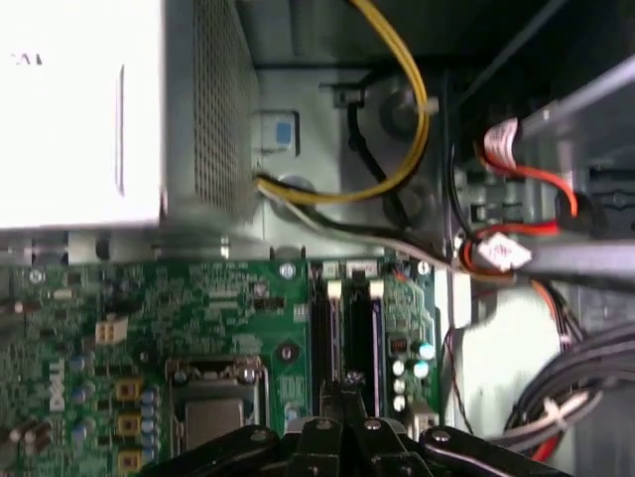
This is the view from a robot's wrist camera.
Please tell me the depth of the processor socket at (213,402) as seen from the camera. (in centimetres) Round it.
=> Somewhere near 20 centimetres.
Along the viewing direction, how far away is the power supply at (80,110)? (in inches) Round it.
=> 3 inches, roughly.
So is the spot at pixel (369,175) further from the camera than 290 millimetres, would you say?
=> No
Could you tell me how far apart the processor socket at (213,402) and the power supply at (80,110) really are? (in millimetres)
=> Straight line: 171 millimetres.
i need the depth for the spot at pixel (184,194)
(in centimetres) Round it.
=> It's about 8 centimetres away.
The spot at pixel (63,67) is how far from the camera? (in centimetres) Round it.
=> 7 centimetres.
